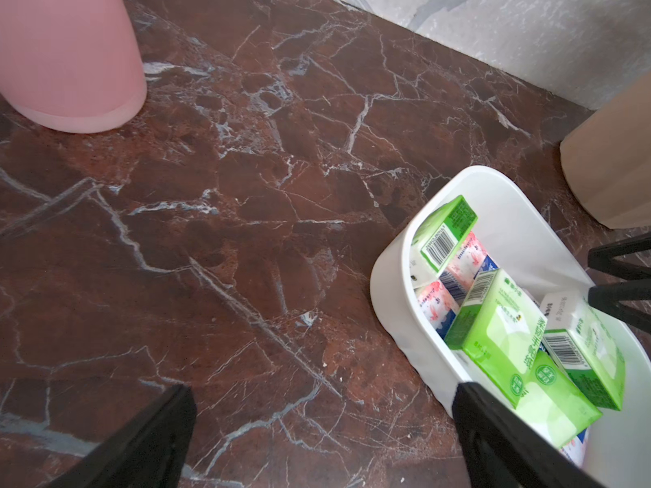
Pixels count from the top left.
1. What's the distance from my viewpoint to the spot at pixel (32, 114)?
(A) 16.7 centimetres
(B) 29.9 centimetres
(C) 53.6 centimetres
(A) 16.7 centimetres
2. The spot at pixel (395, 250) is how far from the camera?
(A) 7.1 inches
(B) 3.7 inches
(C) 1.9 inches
(A) 7.1 inches
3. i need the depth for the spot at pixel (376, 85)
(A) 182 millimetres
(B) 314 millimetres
(B) 314 millimetres
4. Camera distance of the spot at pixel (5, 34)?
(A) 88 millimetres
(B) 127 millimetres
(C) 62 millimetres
(B) 127 millimetres
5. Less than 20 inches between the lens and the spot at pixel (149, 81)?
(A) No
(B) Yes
(B) Yes
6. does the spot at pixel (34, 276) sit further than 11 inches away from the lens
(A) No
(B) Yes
(A) No
